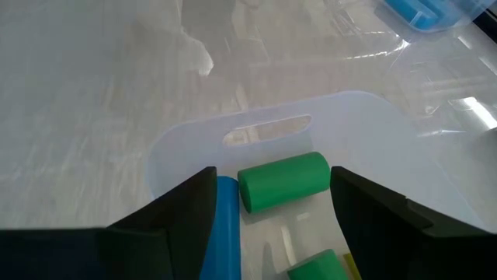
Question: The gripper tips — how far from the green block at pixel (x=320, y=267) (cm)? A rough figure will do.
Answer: 7 cm away.

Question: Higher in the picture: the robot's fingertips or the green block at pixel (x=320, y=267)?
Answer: The robot's fingertips are higher in the picture.

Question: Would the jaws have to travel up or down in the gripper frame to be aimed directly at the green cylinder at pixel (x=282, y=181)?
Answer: Shift down.

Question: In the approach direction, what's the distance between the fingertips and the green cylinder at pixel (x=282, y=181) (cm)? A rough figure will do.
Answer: 5 cm more.

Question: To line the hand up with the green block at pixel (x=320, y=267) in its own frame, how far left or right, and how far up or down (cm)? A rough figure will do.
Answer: It's 3 cm to the right and 6 cm down.

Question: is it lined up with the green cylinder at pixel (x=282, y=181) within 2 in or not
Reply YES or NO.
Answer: YES

